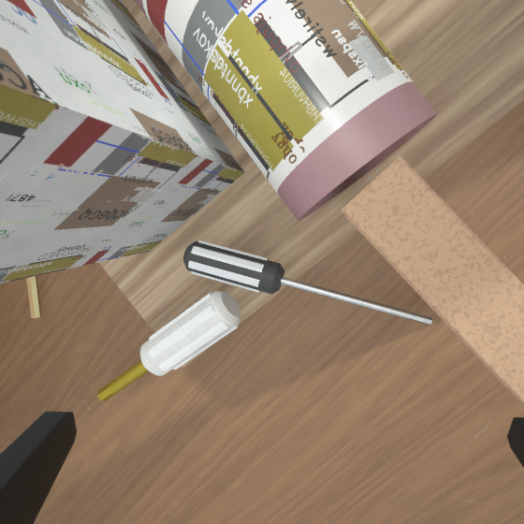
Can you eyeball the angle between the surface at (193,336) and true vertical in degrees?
83°
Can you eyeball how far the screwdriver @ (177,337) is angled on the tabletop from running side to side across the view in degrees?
37°
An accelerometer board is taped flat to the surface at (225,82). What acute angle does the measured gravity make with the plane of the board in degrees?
50°
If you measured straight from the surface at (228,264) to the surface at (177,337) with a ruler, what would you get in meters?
0.049 meters
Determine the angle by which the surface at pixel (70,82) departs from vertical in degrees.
0°
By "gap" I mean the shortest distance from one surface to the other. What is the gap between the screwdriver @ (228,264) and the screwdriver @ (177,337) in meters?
0.006 meters
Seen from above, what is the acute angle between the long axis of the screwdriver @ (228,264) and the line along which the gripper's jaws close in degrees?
12°
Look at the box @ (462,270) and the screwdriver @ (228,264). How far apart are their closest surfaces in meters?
0.004 meters
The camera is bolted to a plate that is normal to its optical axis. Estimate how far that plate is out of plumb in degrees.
75°
